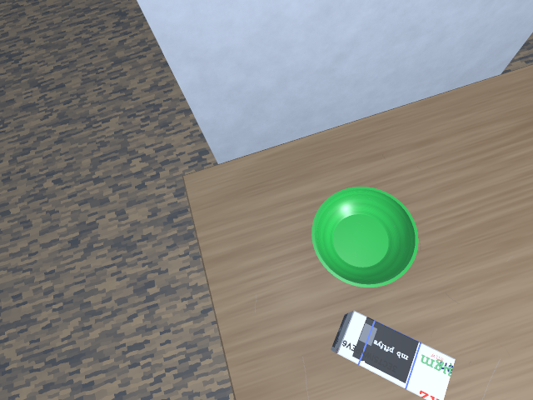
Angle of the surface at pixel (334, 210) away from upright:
48°
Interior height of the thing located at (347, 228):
2.4 centimetres
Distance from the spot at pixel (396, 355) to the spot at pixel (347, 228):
14.4 centimetres
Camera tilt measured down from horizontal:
68°
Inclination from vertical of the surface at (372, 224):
90°
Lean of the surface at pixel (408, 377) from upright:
90°
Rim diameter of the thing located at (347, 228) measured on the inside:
10.3 centimetres
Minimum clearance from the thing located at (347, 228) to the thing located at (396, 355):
2.7 centimetres
